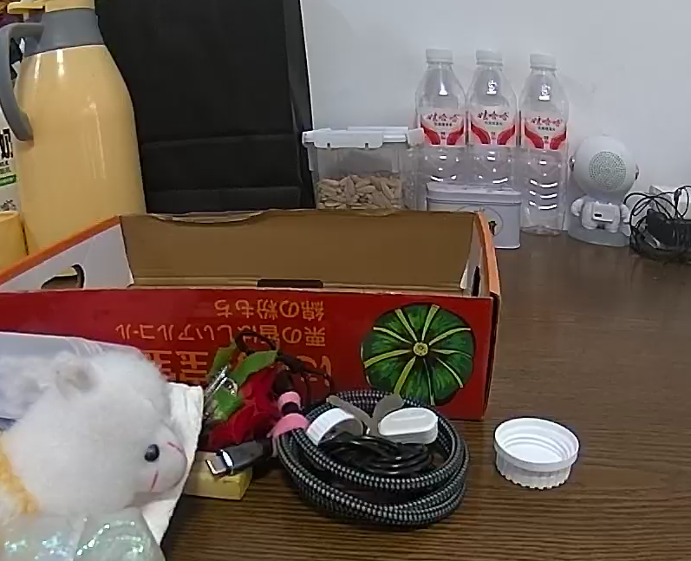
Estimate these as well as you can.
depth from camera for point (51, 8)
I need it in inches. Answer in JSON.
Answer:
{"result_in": 23.3}
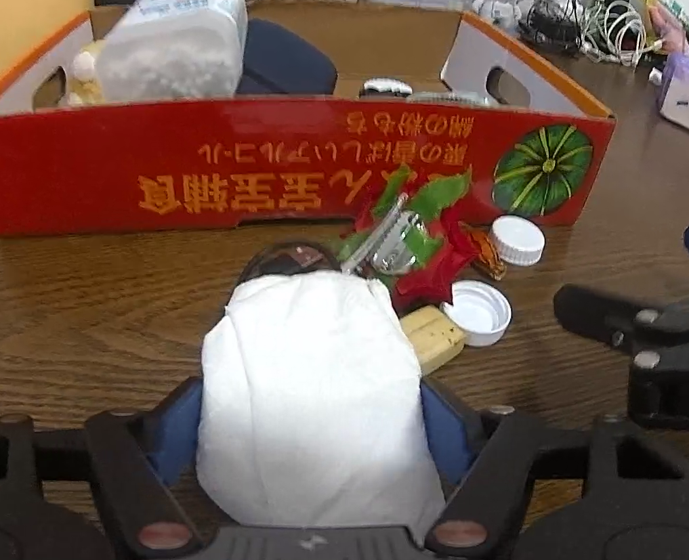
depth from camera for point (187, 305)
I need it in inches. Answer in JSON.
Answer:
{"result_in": 8.0}
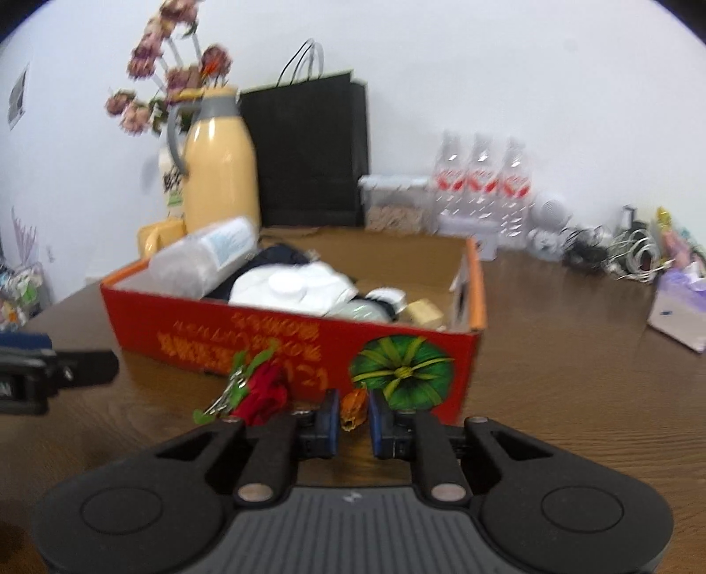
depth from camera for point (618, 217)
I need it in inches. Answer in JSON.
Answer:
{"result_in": 20.1}
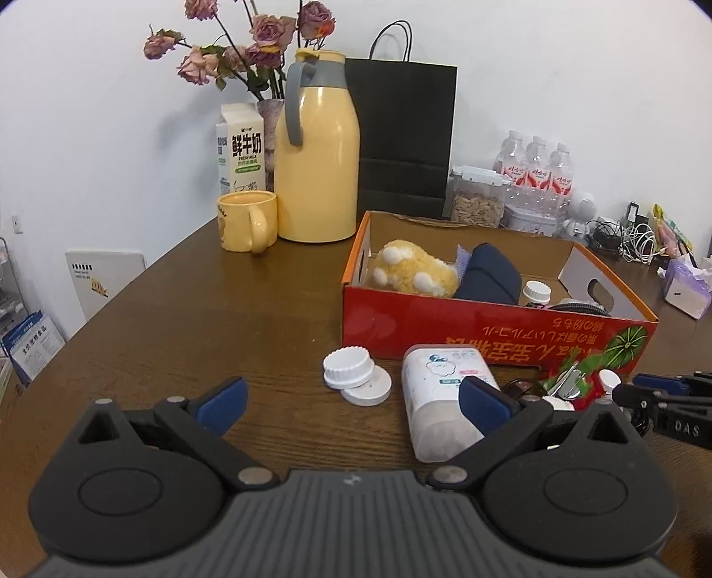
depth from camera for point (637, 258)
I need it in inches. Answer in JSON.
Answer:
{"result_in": 24.3}
